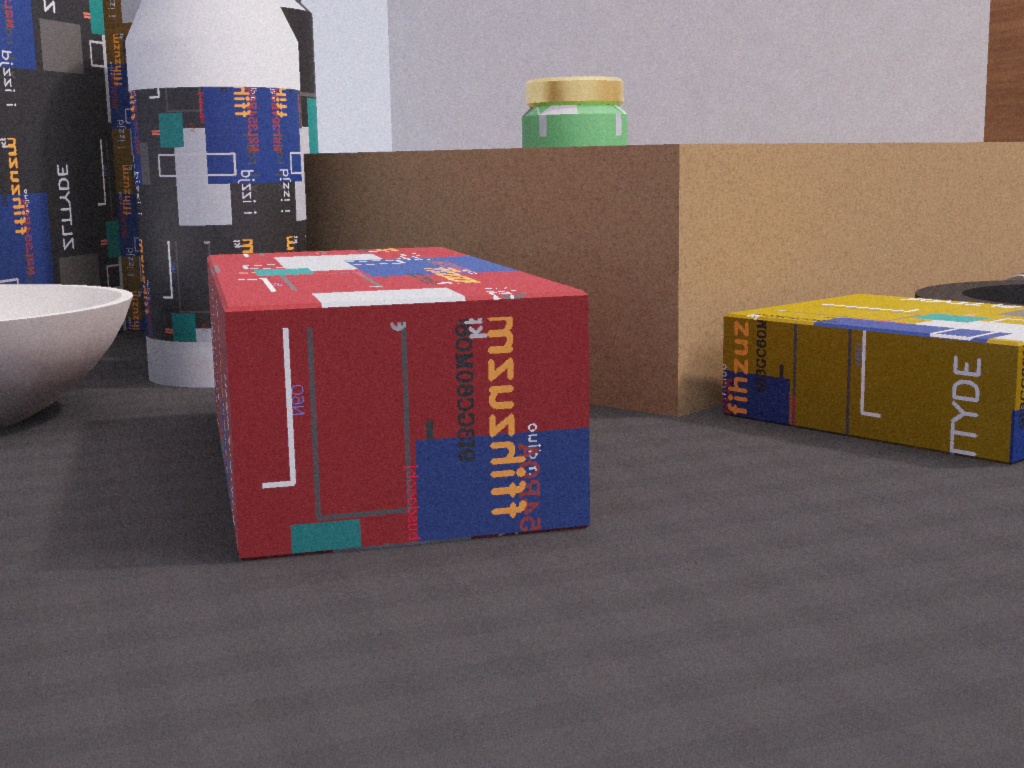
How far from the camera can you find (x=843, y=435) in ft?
1.056

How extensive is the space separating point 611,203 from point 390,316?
14.1 centimetres

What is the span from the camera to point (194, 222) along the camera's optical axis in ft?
1.309

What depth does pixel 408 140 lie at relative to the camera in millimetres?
5558

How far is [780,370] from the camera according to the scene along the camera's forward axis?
0.333 meters

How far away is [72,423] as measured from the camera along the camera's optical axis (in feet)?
1.166

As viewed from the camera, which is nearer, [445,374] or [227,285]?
[445,374]

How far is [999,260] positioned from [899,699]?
1.274 feet

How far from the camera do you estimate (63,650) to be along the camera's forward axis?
0.188m

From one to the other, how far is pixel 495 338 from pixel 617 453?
0.083 metres

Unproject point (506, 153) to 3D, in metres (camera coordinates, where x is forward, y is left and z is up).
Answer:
(0.378, 0.002, 0.070)

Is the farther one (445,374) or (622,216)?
(622,216)

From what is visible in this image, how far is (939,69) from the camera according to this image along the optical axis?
339.2 centimetres

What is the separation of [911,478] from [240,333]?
5.98 inches

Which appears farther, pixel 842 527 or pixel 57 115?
pixel 57 115

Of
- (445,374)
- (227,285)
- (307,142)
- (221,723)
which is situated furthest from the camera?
(307,142)

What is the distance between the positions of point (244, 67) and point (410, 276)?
0.514ft

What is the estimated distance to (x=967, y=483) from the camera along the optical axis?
10.78 inches

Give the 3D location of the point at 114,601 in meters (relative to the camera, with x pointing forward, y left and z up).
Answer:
(0.209, 0.067, -0.036)

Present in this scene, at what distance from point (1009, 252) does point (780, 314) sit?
227 millimetres

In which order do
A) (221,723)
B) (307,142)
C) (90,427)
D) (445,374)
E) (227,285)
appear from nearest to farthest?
(221,723) → (445,374) → (227,285) → (90,427) → (307,142)

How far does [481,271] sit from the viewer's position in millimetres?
282

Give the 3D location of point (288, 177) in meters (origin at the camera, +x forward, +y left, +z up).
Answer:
(0.412, 0.074, 0.068)
